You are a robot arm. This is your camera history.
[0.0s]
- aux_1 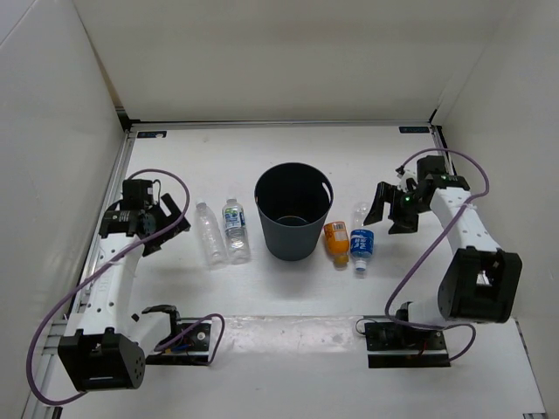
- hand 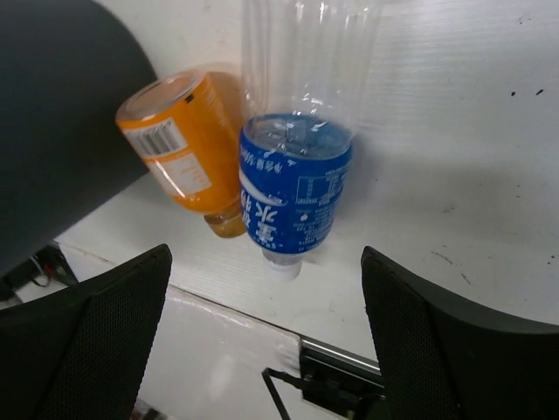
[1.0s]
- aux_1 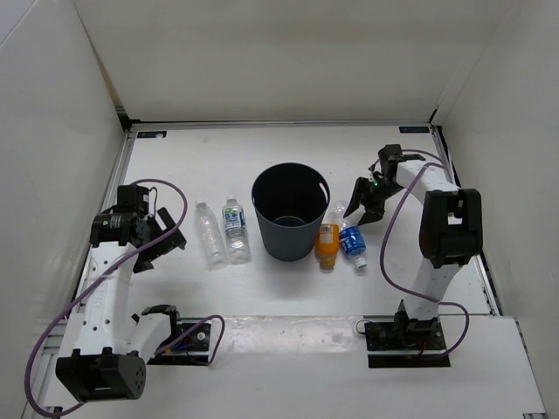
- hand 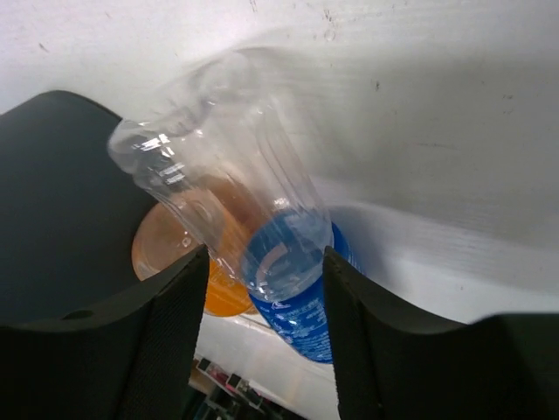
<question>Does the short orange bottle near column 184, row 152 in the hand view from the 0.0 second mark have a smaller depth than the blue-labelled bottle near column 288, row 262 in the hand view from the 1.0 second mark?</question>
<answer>no</answer>
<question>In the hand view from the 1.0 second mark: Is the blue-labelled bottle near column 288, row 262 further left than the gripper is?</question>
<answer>no</answer>
